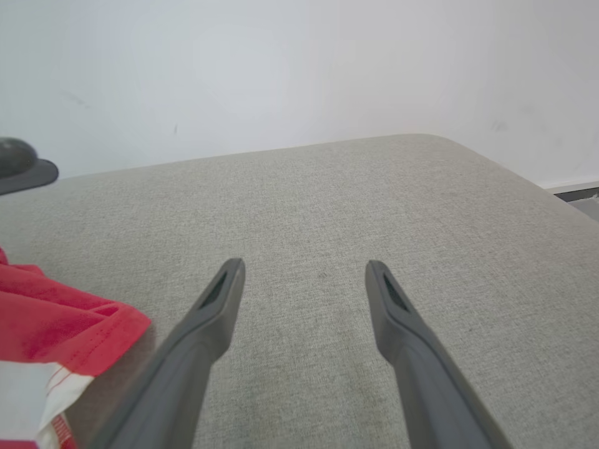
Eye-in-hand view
From the camera's point of view, which is nearer: the point at <496, 121> or the point at <339, 83>?
Answer:
point at <339, 83>
If I drew a straight line from the point at <186, 331> to the point at <372, 94>, how long would it be, in cm? Just the number.
Answer:
64.5
Please tell me the depth of the point at <186, 331> as seen from the camera. In cm, please. Just the number.
Answer:
7.4
